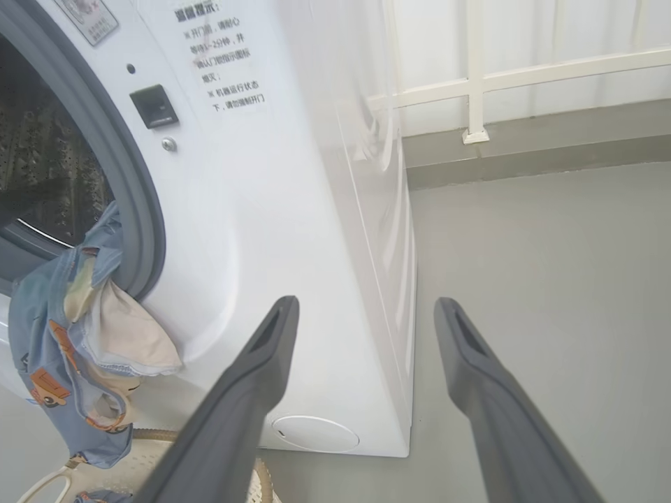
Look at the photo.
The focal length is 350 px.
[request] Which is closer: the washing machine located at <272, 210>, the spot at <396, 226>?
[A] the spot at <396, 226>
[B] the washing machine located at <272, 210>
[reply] [B] the washing machine located at <272, 210>
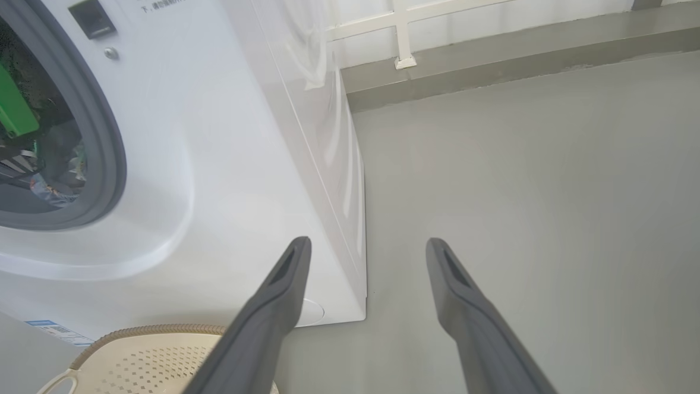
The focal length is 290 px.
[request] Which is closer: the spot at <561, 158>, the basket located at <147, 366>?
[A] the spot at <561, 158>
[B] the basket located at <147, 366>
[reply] [B] the basket located at <147, 366>
